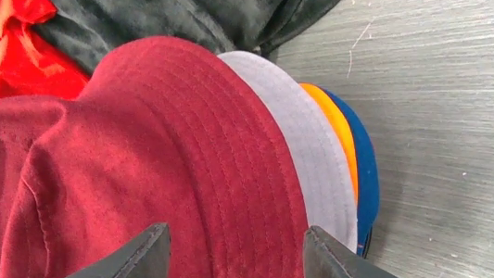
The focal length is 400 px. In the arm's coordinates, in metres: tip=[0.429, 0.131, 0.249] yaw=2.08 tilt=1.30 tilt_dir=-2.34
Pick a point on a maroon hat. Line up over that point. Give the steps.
Maroon hat: at (160, 150)
Going straight down, the gripper lands at: (454, 270)
Gap right in the picture ≈ -0.056 m
Gap up in the picture ≈ 0.048 m
Picture right, in the arm's axes = (cos(yaw), sin(yaw)) = (cos(2.08), sin(2.08)) = (-0.487, 0.873)
Picture up, in the arm's axes = (-sin(yaw), cos(yaw)) = (-0.873, -0.487)
Move = gap right * picture right + gap up * picture up = -0.056 * (-0.487, 0.873) + 0.048 * (-0.873, -0.487) = (-0.015, -0.072) m
New position = tip + move = (0.429, 0.131) + (-0.015, -0.072) = (0.414, 0.059) m
Distance to move = sqrt((-0.015)^2 + (-0.072)^2) = 0.074 m
Lined up before moving (within 0.02 m)? 0.074 >= 0.02, so no
